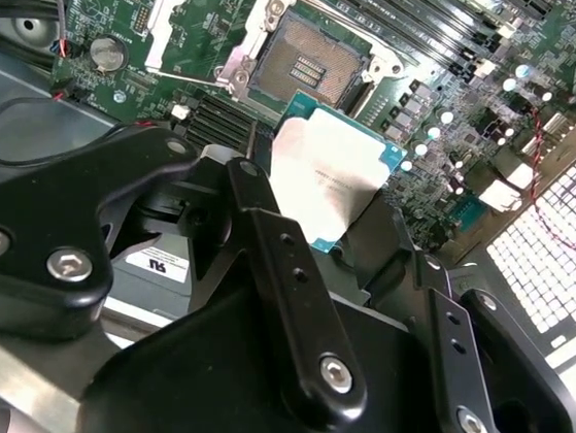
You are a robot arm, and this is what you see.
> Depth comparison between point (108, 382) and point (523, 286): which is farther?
point (523, 286)
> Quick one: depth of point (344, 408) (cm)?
6.1 centimeters
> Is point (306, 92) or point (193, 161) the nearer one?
point (193, 161)
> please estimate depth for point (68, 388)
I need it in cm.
5.9 centimeters
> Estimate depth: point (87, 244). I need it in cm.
6.9 centimeters
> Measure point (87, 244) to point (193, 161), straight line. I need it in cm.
4.2 centimeters
